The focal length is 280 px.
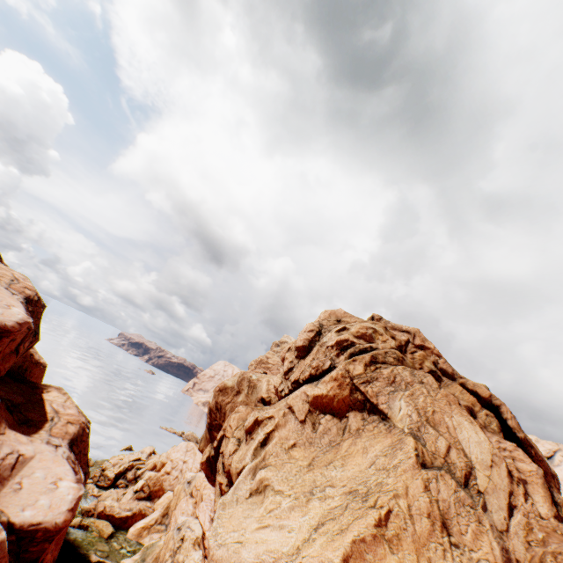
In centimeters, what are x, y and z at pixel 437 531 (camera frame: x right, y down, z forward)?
(916, 1468, 1652)

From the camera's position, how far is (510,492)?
2066 centimetres

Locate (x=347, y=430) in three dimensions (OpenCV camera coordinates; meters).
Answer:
(5.35, 12.02, 22.69)

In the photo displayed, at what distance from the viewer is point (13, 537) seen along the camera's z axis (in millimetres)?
17156

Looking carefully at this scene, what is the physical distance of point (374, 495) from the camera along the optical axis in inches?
682

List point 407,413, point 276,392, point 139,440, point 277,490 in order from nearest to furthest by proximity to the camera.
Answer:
point 277,490
point 407,413
point 276,392
point 139,440

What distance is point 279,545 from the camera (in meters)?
15.5

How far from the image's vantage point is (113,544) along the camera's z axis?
34.2 m

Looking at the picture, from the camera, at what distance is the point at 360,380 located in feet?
80.7

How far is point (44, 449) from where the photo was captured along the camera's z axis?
22234 mm

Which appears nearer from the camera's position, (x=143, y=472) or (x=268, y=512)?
(x=268, y=512)

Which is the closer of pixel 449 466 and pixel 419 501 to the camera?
pixel 419 501

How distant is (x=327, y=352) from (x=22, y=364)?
36279 millimetres

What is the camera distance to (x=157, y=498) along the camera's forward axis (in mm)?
43438

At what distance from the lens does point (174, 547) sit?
2866 centimetres

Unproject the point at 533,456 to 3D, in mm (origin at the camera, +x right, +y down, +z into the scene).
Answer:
(24691, 17107, 27578)

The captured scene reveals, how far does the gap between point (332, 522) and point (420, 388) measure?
13354 mm

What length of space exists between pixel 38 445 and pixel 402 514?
26.9 m

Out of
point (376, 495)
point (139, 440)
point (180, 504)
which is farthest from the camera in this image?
point (139, 440)

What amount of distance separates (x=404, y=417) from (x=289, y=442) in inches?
367

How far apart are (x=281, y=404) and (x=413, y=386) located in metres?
11.7

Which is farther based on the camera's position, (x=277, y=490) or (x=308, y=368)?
(x=308, y=368)

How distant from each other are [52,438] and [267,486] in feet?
62.5
